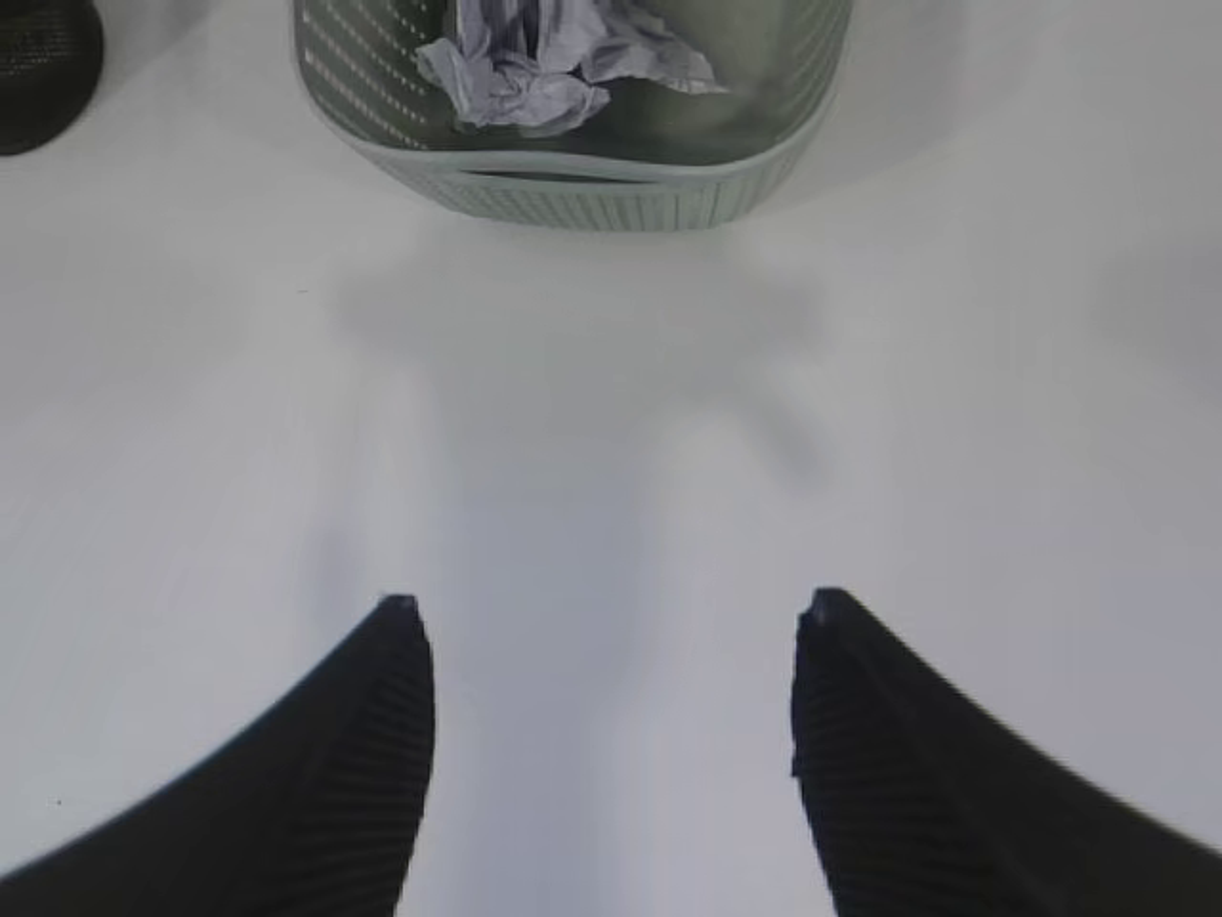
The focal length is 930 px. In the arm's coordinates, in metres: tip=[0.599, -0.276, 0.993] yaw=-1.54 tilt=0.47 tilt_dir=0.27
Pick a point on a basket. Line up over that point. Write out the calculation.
Basket: at (732, 134)
Going straight down, the gripper lands at: (667, 514)
Gap right in the picture ≈ 0.024 m
Gap up in the picture ≈ 0.134 m
Picture right, in the arm's axes = (cos(yaw), sin(yaw)) = (cos(-1.54), sin(-1.54)) = (0.031, -1.000)
Picture up, in the arm's axes = (-sin(yaw), cos(yaw)) = (1.000, 0.031)
Move = gap right * picture right + gap up * picture up = 0.024 * (0.031, -1.000) + 0.134 * (1.000, 0.031) = (0.135, -0.020) m
New position = tip + move = (0.599, -0.276) + (0.135, -0.020) = (0.734, -0.296) m
Distance to move = sqrt(0.135^2 + (-0.020)^2) = 0.136 m
Lined up before the move (within 0.02 m)? 0.136 >= 0.02, so no
